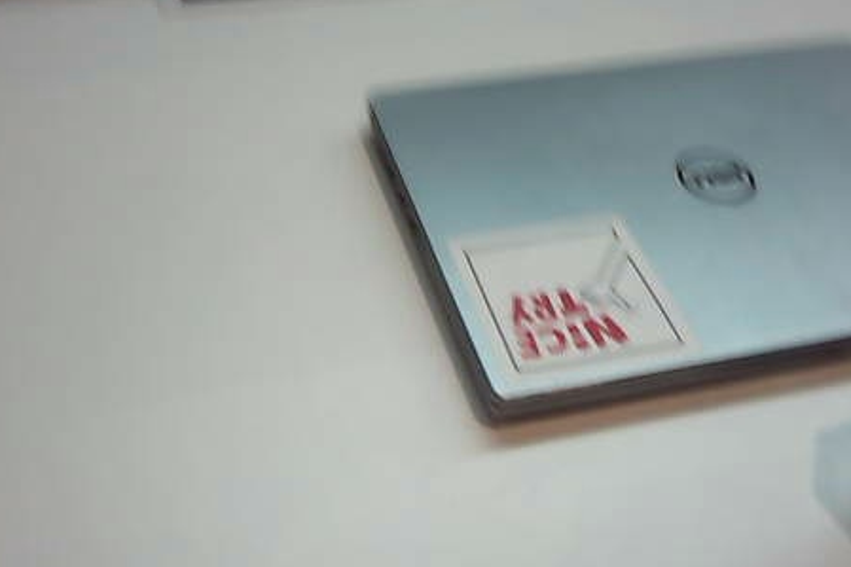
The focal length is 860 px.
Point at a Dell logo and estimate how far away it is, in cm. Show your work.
Location: (713, 175)
Endpoints: (677, 176), (753, 176)
Apparent size = 753 − 677 = 76 px
Real size ≈ 4.1 cm
Depth = focal length × real size / apparent size = 860 × 4.1 / 76 = 46.4 cm
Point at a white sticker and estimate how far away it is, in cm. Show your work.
Location: (571, 294)
Endpoints: (483, 307), (657, 282)
Apparent size = √((657 − 483)² + (307 − 282)²) = 176 px
Real size ≈ 8.4 cm
Depth = focal length × real size / apparent size = 860 × 8.4 / 176 = 41.0 cm
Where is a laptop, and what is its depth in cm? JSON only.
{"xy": [662, 226], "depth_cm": 42.4}
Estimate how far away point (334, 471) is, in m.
0.34
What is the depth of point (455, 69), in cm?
54.8
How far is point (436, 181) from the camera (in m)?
0.44
